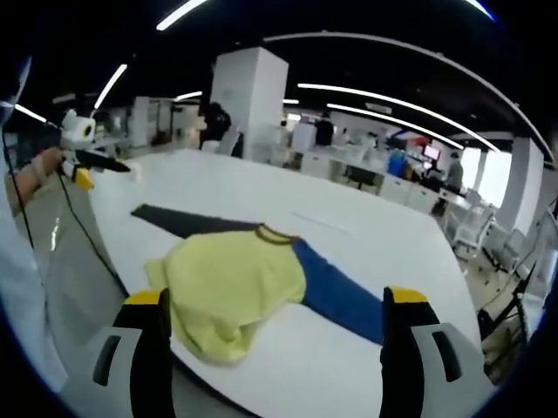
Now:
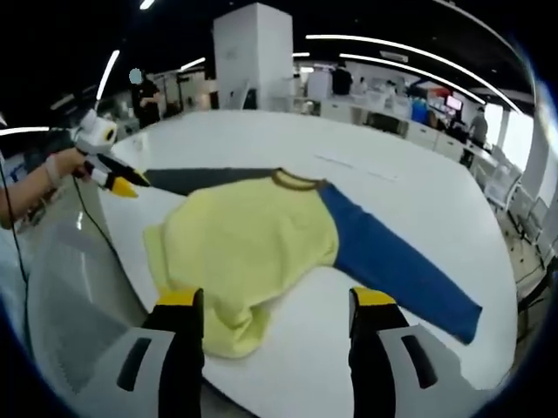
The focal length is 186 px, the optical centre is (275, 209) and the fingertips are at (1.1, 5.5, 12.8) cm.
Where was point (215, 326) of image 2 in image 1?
[213, 339]
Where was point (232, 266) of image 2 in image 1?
[224, 297]
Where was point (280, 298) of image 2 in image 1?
[261, 323]
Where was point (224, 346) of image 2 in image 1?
[221, 353]
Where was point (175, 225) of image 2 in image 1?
[177, 263]
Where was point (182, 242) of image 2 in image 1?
[183, 277]
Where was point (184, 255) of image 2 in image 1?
[185, 287]
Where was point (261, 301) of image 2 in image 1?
[247, 323]
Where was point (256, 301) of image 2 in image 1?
[244, 323]
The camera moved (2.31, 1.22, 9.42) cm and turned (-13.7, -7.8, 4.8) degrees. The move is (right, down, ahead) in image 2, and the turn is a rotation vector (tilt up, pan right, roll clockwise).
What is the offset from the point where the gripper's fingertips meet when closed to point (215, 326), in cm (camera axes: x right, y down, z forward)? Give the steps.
Same point in image 1: (213, 339)
Lens distortion: too large to triangulate
Depth: about 16.5 cm
Right of the camera: about -6.5 cm
Down from the camera: about 12.8 cm
From the fingertips = (right, down, depth) - fingertips = (-6.5, 12.8, 16.5) - (1.1, 5.5, 12.8) = (-7.6, 7.3, 3.7) cm
Would closing now pinch that exact spot? no
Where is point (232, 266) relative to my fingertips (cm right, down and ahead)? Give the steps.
Same point in image 1: (224, 297)
Lens distortion: too large to triangulate
Depth: about 24.3 cm
Right of the camera: about -6.0 cm
Down from the camera: about 7.8 cm
From the fingertips = (right, down, depth) - fingertips = (-6.0, 7.8, 24.3) - (1.1, 5.5, 12.8) = (-7.1, 2.3, 11.5) cm
Would closing now pinch that exact spot? no
